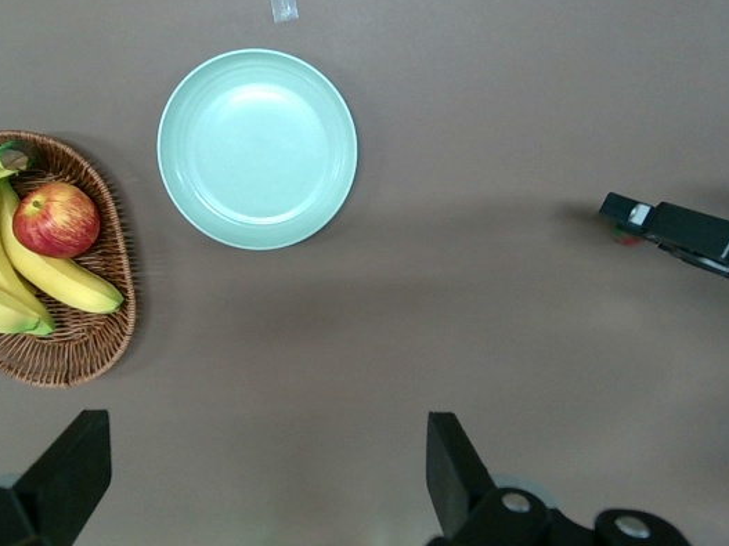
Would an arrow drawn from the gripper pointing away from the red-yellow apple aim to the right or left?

right

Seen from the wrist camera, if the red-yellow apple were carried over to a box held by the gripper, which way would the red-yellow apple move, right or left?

right

